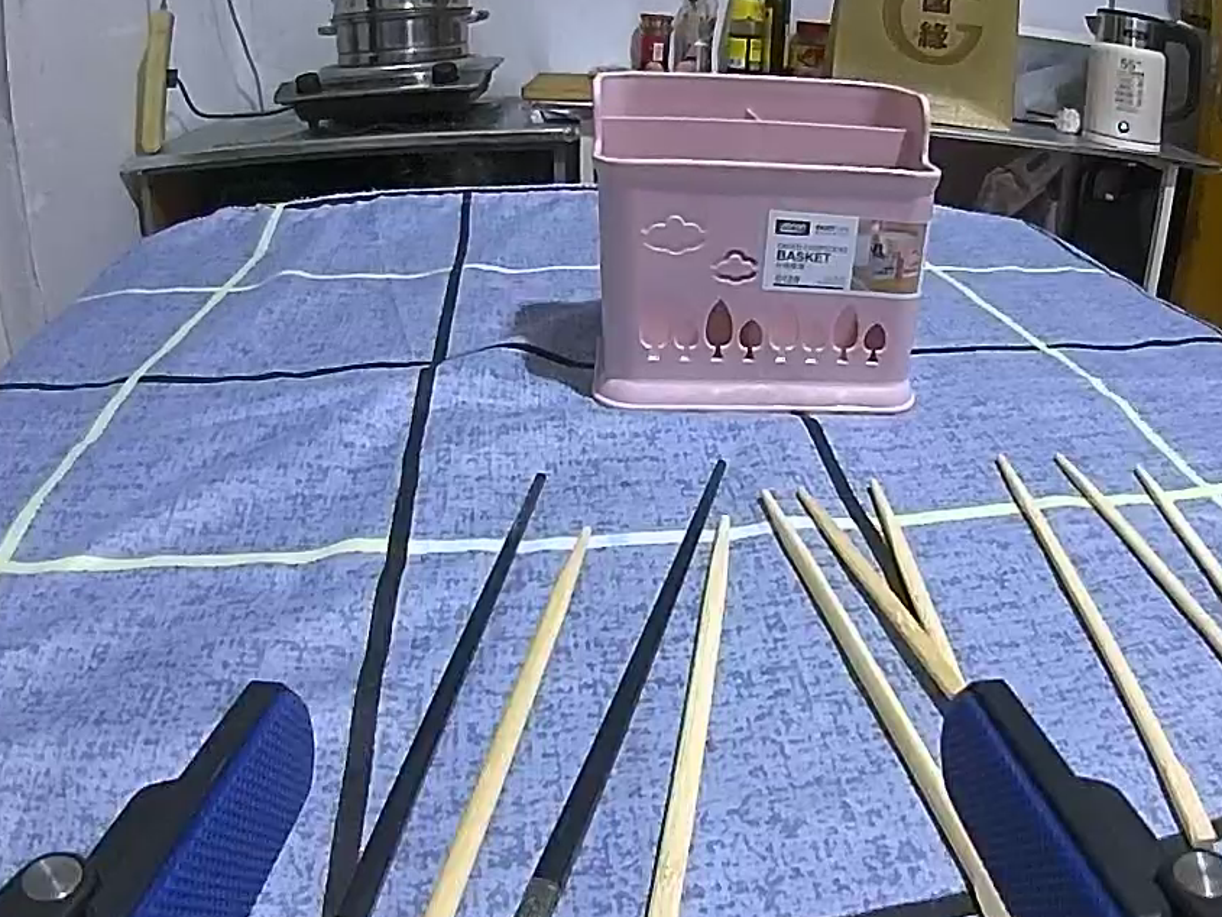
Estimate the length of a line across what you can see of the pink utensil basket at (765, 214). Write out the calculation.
True size ≈ 14.0 cm
Opposite edges: (600, 240), (926, 243)
Size in the image = √((926 - 600)² + (243 - 240)²) = 326 px
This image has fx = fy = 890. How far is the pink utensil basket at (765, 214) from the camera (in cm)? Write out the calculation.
Depth = focal length × true size / size in the image = 890 × 14.0 / 326 = 38.2 cm
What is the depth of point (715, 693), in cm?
23.8
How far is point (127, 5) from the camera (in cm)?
113.5
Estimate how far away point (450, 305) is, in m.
0.501
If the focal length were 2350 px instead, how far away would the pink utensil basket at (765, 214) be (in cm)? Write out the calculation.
Depth = focal length × true size / size in the image = 2350 × 14.0 / 326 = 100.9 cm
